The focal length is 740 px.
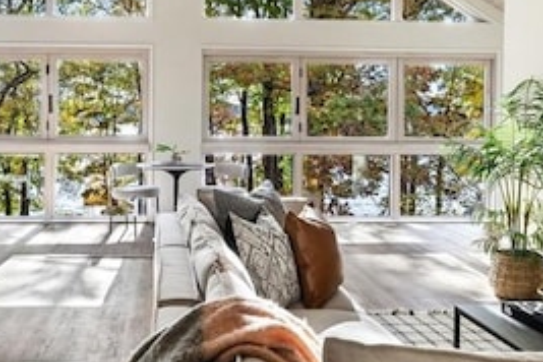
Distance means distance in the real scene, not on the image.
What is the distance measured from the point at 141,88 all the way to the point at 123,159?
830 millimetres

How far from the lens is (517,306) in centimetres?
318

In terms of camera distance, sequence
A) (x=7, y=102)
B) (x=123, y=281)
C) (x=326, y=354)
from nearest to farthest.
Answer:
(x=326, y=354) < (x=123, y=281) < (x=7, y=102)

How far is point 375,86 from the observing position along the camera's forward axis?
868cm

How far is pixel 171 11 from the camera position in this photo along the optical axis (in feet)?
26.5

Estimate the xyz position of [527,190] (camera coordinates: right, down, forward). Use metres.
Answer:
(2.05, 0.07, 6.18)

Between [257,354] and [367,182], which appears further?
[367,182]

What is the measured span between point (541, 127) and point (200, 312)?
13.3ft

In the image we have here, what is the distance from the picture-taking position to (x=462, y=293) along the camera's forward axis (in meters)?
5.31

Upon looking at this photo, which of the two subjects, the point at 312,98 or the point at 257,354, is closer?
the point at 257,354

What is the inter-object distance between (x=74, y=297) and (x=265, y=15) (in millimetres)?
4598

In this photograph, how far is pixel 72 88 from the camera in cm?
810

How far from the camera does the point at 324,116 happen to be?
8.56m

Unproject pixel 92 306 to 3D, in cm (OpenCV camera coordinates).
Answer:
(-114, 79, 459)

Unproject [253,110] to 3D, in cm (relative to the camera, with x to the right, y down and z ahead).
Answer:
(-23, -80, 844)

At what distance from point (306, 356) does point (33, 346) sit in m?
2.67

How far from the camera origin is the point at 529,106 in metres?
5.19

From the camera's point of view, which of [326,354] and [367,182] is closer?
[326,354]

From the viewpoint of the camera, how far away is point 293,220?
10.8 feet

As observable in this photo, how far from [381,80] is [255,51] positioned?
5.03 ft

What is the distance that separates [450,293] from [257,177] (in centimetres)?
356

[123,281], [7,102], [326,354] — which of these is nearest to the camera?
[326,354]

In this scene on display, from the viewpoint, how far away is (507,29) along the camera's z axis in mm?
6199
